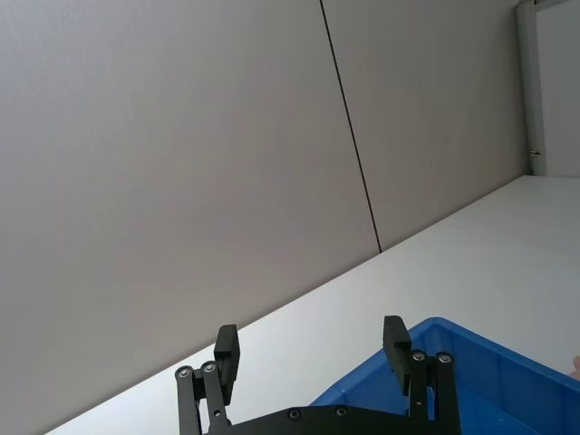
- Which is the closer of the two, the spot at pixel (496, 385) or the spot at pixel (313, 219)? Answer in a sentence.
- The nearer one is the spot at pixel (496, 385).
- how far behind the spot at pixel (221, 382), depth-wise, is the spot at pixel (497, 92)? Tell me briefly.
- By about 0.566 meters.
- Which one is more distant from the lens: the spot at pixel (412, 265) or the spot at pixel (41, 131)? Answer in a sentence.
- The spot at pixel (412, 265) is the farther one.
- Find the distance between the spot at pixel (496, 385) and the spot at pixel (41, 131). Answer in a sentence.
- That's roughly 0.522 meters.
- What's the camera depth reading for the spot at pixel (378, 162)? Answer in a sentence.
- The spot at pixel (378, 162) sits about 0.613 meters away.
